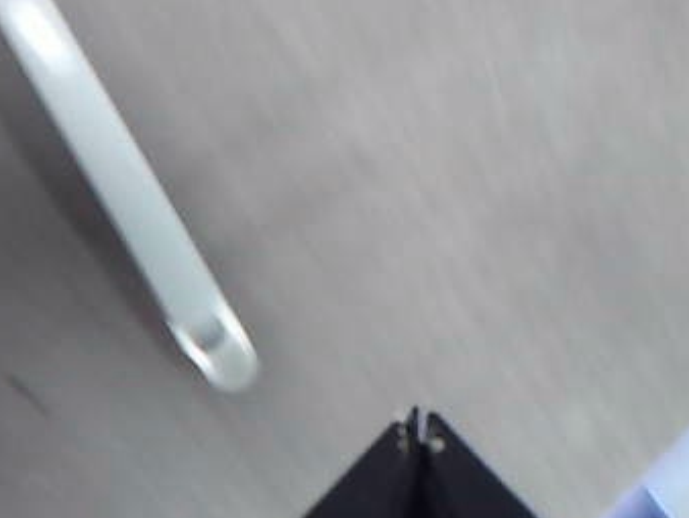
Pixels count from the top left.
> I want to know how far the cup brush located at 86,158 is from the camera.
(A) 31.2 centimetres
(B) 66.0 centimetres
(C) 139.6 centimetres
(A) 31.2 centimetres
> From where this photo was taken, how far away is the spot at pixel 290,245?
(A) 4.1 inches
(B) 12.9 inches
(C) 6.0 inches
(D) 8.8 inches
(B) 12.9 inches
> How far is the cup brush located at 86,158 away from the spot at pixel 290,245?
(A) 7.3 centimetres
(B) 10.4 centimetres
(A) 7.3 centimetres
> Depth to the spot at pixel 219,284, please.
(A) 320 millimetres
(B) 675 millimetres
(A) 320 millimetres
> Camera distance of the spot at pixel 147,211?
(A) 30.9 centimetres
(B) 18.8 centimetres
(A) 30.9 centimetres
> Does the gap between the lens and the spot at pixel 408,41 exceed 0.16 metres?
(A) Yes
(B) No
(A) Yes
